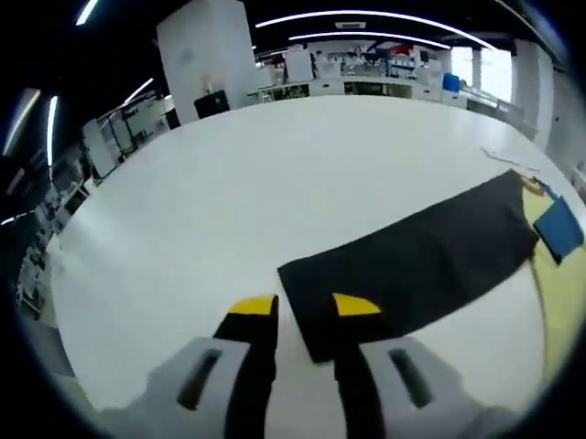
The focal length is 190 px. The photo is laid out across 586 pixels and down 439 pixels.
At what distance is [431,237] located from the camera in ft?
0.52

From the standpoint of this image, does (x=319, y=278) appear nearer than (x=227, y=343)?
No

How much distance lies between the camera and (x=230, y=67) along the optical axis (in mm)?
1758

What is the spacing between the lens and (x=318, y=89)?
1.81m

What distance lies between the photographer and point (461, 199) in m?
0.18

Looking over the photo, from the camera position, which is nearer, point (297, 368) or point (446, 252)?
point (297, 368)

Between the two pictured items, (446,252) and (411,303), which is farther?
(446,252)

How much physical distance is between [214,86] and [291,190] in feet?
7.92

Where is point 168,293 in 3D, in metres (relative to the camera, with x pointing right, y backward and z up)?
(-0.136, -0.153, -0.080)

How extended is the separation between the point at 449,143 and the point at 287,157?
0.36 m

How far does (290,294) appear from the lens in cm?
14.5

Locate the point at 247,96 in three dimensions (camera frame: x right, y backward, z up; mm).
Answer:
(-719, -2165, 1603)

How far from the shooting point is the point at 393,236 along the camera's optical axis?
0.556ft

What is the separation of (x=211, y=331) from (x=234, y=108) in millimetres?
2489

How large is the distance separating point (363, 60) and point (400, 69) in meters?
1.16

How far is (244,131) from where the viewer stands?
0.52 m

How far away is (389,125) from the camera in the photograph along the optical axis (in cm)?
40.2
